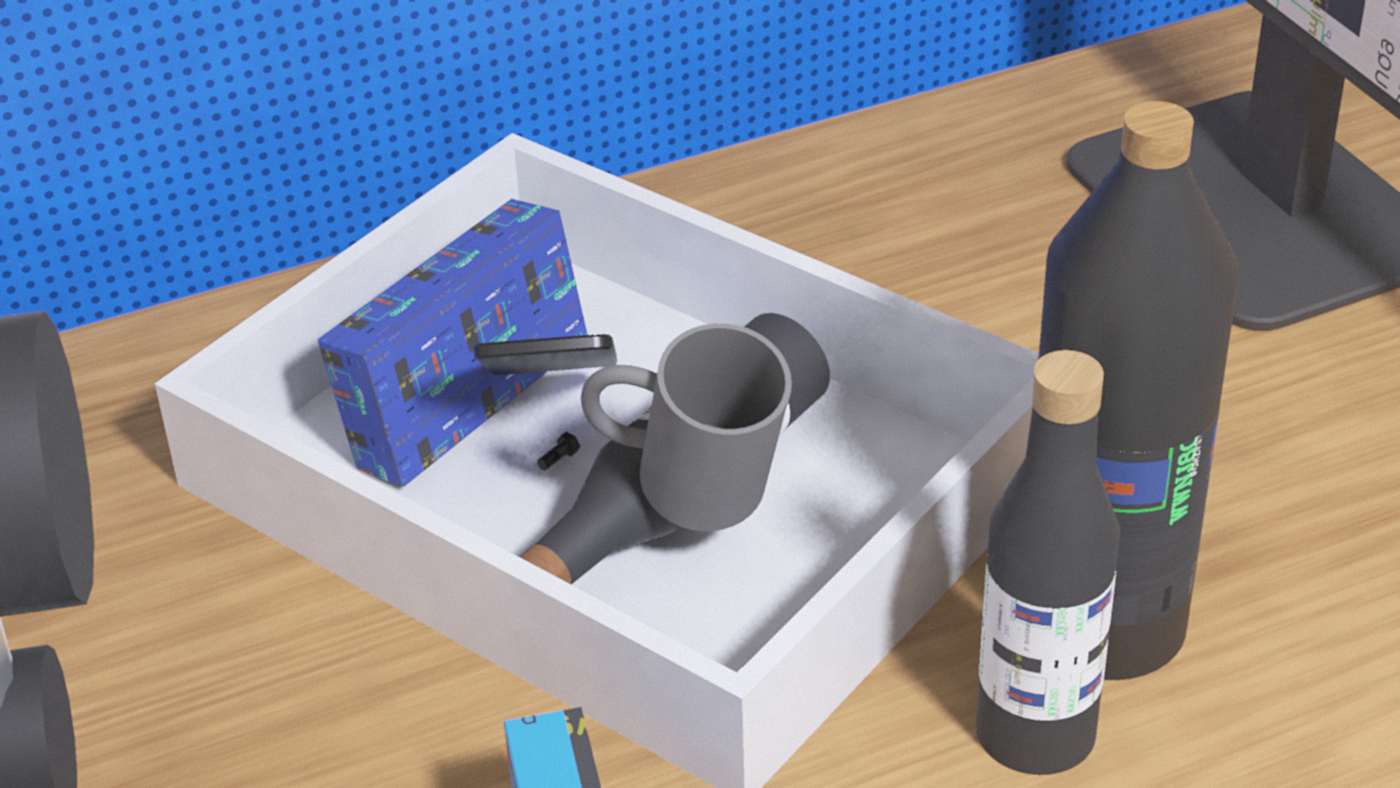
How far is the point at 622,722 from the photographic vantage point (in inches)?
46.27

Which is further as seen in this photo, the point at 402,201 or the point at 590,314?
the point at 402,201

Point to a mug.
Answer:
(712, 394)

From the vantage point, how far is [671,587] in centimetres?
125.8

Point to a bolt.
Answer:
(560, 450)

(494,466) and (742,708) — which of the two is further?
(494,466)

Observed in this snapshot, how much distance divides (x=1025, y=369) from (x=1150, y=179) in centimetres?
26.0

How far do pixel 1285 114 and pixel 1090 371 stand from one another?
499 mm

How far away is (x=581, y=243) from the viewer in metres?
1.466

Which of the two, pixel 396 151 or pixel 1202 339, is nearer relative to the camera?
pixel 1202 339

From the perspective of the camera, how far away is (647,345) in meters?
1.418

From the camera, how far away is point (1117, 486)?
1.116 meters

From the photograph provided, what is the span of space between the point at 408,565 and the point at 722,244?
0.290 metres

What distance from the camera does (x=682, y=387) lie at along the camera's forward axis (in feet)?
4.018

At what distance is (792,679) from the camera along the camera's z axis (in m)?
1.135

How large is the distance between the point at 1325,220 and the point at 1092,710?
1.568 ft

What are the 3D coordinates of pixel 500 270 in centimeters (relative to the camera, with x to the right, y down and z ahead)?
(-11.3, -7.0, 133.7)

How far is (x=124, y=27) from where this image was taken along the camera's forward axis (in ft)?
4.804

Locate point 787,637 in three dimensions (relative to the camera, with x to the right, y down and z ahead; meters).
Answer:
(0.042, 0.117, 1.127)
